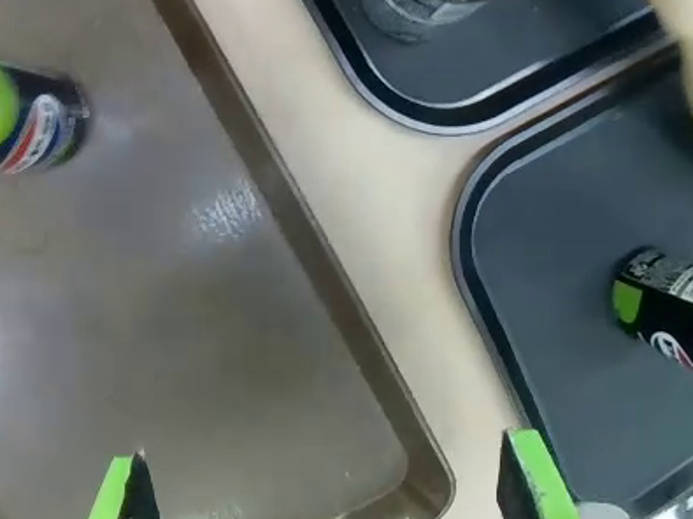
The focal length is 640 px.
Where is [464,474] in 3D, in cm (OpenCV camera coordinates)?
(7.1, 12.7, 35.9)

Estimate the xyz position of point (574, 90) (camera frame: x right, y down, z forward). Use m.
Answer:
(0.124, -0.091, 0.321)

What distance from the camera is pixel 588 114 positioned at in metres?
0.324

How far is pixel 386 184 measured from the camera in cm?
32.2

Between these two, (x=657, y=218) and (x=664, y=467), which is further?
(x=664, y=467)

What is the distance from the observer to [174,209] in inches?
12.17

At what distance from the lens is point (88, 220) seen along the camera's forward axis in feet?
1.003

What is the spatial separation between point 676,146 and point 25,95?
0.334 m

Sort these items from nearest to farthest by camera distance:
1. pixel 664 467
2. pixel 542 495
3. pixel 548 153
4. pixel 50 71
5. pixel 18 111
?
pixel 542 495 < pixel 18 111 < pixel 50 71 < pixel 548 153 < pixel 664 467

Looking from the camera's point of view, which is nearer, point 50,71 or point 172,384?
point 50,71

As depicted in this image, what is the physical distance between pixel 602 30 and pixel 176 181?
242 mm

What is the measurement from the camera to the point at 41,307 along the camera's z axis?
31.2 centimetres

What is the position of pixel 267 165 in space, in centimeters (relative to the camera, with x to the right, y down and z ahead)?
(-3.8, -4.6, 30.8)

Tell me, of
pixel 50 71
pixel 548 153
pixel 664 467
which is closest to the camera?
pixel 50 71

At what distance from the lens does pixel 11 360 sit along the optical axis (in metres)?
0.315

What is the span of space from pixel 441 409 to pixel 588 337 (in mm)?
95

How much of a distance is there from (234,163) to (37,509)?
0.240 m

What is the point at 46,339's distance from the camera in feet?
1.034

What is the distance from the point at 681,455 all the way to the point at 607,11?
28.4 cm

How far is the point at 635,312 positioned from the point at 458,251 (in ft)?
0.335

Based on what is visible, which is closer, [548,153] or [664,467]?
[548,153]

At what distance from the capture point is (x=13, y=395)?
1.049ft

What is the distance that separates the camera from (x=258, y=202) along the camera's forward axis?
31.3 cm
